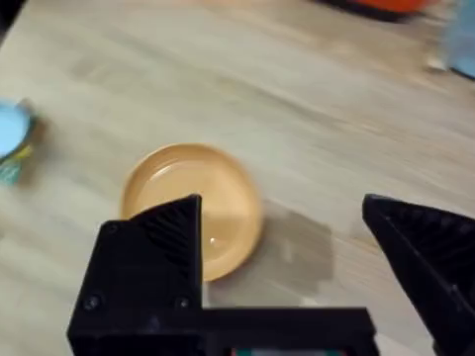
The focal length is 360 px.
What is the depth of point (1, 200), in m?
0.50
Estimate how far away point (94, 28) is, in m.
0.56
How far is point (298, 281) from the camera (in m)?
0.45
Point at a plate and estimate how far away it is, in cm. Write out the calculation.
Location: (187, 168)
Edges: (143, 161), (254, 246)
Span in the image = √((254 − 143)² + (246 − 161)²) = 140 px
Real span ≈ 18.3 cm
Distance from the camera = focal length × real span ÷ span in the image = 360 × 18.3 ÷ 140 = 47.1 cm
